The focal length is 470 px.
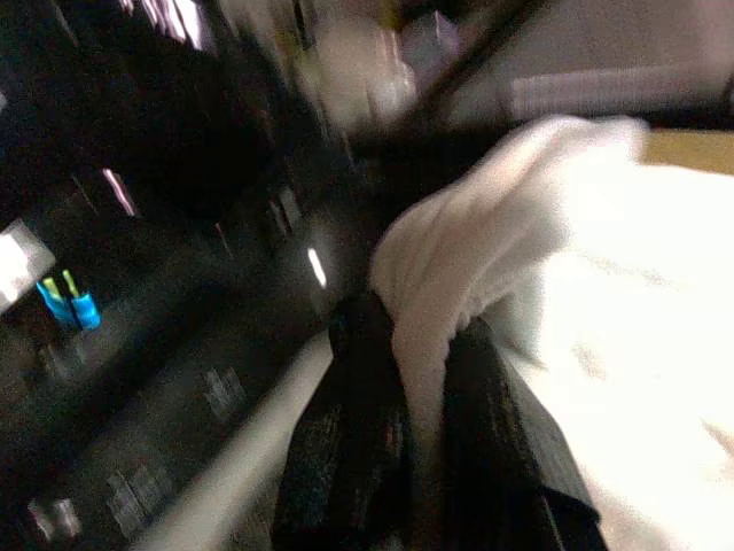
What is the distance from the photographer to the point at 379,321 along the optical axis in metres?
0.08

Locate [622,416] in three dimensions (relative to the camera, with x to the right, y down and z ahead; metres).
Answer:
(0.051, 0.029, 0.094)

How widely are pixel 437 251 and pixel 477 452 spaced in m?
0.03

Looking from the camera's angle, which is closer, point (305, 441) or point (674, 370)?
point (305, 441)

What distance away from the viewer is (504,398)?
0.06 metres

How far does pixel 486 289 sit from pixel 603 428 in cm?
4.1

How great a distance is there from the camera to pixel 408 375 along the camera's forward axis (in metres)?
0.07

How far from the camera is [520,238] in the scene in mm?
75

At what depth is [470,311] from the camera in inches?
2.92

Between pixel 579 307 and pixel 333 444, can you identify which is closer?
pixel 333 444

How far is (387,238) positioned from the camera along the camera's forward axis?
0.10m

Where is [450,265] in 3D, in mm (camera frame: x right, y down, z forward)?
(13, -2, 77)

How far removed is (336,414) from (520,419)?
25mm

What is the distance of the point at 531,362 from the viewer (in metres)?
0.10

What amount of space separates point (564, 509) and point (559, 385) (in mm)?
40

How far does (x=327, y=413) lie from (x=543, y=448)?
0.094 feet

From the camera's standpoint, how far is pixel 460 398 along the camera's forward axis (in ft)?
0.21

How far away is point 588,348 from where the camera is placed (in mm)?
100

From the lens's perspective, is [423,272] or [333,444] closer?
[333,444]

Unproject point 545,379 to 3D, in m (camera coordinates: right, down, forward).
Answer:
(0.035, 0.021, 0.094)

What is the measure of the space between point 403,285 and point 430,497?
34 mm
